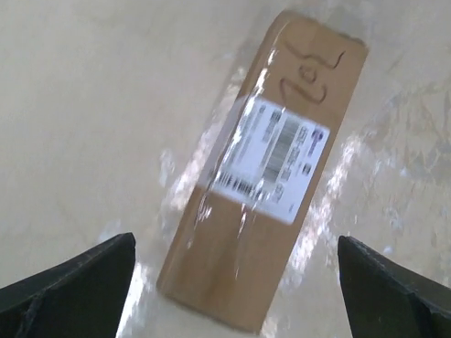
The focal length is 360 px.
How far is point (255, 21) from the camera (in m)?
0.339
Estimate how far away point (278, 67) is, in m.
0.264
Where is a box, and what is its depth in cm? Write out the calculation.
Position in the image: (247, 205)
Endpoints: (204, 313), (320, 24)
Size in pixels = √((320 − 204)² + (313 − 24)²) = 311 px
Real size ≈ 22.8 cm
Distance = focal length × real size ÷ size in pixels = 360 × 22.8 ÷ 311 = 26.4 cm
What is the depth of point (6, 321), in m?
0.070
